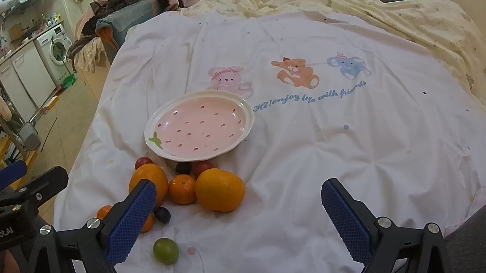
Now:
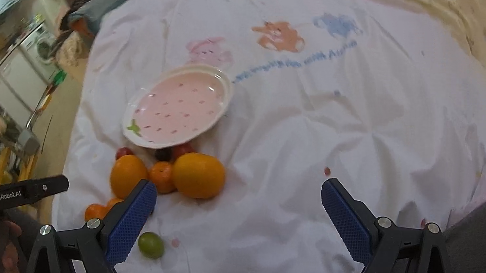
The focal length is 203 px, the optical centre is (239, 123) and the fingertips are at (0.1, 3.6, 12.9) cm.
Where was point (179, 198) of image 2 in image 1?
[198, 209]
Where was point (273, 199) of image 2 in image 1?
[287, 217]
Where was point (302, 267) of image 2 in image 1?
out of view
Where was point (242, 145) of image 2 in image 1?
[260, 168]
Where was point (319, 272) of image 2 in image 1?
out of view
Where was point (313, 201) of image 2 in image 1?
[321, 220]
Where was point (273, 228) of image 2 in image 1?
[285, 242]
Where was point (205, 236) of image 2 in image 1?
[221, 246]
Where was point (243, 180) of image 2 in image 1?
[260, 199]
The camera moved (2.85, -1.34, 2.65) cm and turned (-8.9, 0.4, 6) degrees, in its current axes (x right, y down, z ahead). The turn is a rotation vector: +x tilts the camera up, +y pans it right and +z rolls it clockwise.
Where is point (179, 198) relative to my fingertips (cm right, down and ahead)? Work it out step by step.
In image 1: (198, 209)
Lens distortion: too large to triangulate
Depth ≈ 23.7 cm
Right of the camera ≈ -7.6 cm
Down from the camera ≈ 9.5 cm
From the fingertips = (right, down, depth) − fingertips = (-7.6, 9.5, 23.7) − (0.1, 3.6, 12.9) = (-7.7, 5.9, 10.8) cm
If I closed now, would that point be between the fingertips? no
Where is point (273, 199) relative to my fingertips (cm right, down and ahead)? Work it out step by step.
In image 1: (287, 217)
Lens distortion: too large to triangulate
Depth ≈ 20.9 cm
Right of the camera ≈ 3.8 cm
Down from the camera ≈ 8.4 cm
From the fingertips = (right, down, depth) − fingertips = (3.8, 8.4, 20.9) − (0.1, 3.6, 12.9) = (3.7, 4.8, 8.0) cm
If I closed now, would that point be between the fingertips? no
